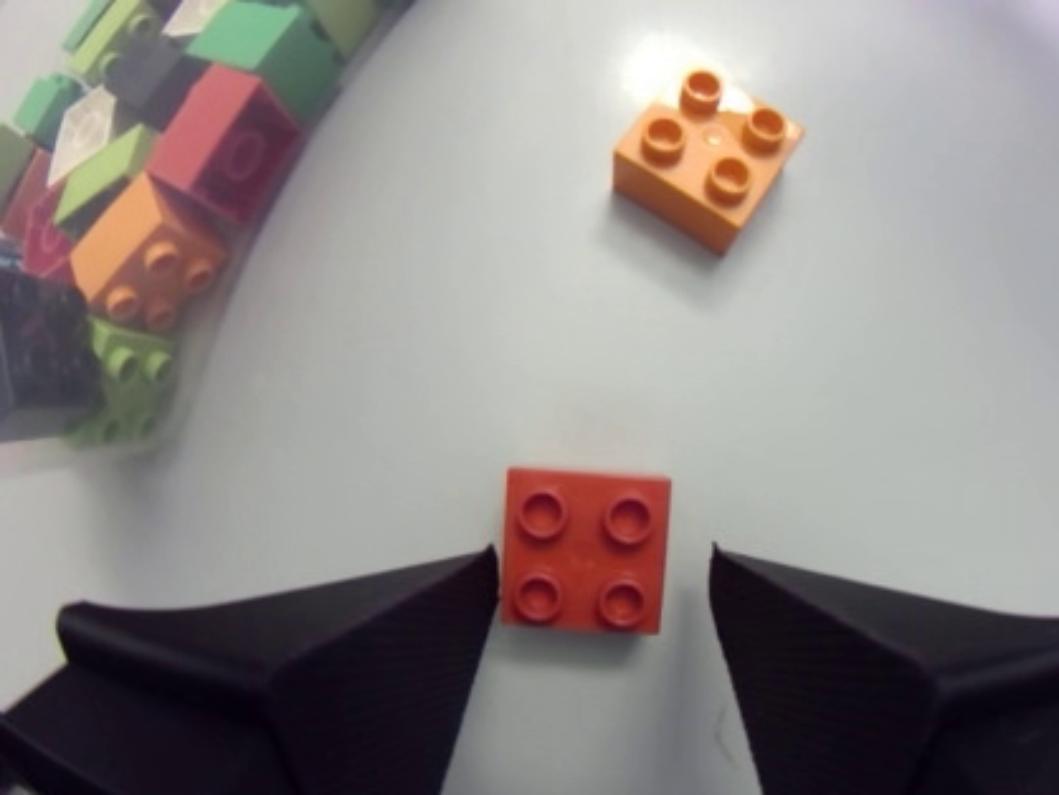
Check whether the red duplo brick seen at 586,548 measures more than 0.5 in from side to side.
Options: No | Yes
Yes
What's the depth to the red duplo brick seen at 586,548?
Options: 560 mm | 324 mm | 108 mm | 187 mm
108 mm
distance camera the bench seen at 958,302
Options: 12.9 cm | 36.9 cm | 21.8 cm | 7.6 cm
12.9 cm
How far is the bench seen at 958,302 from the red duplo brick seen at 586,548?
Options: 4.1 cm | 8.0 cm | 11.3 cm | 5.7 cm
11.3 cm
